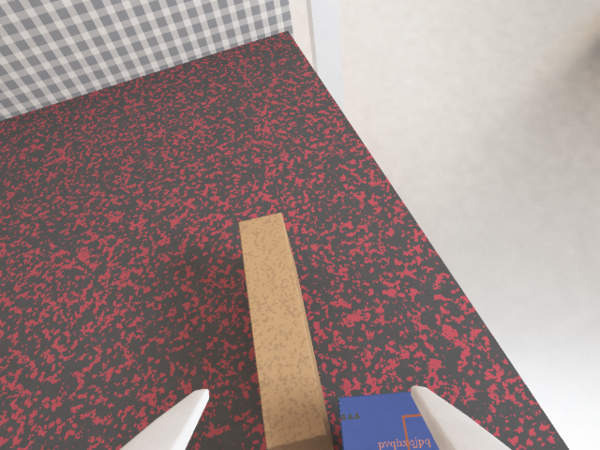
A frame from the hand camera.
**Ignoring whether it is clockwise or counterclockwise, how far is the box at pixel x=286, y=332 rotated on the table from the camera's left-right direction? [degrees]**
79

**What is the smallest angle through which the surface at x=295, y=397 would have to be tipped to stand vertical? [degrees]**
90

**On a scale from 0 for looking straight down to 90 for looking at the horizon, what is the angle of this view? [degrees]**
36

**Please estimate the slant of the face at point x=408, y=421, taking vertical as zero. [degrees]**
90

